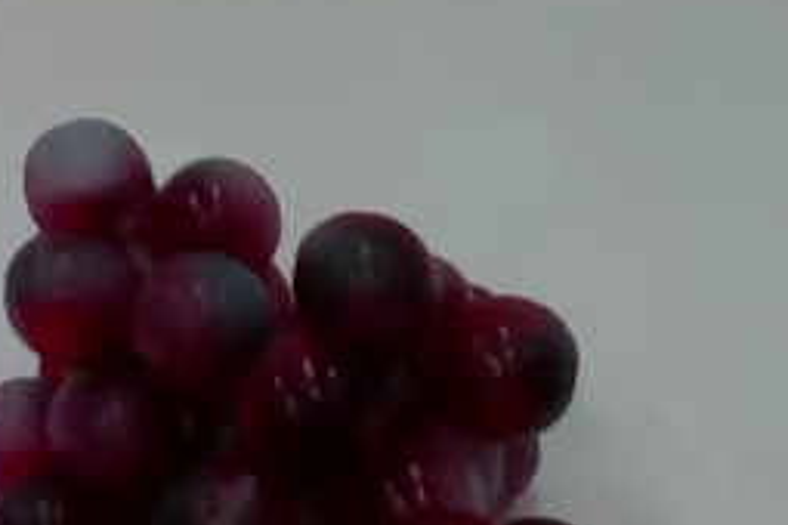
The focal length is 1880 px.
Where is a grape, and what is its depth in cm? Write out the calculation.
Location: (84, 171)
Endpoints: (23, 177), (152, 177)
Span in pixels = 152 - 23 = 129 px
Real span ≈ 1.7 cm
Depth = focal length * real span / span in pixels = 1880 * 1.7 / 129 = 24.8 cm
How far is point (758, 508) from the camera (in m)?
0.269
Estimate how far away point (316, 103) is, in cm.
40.3
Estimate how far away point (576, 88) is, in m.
0.392
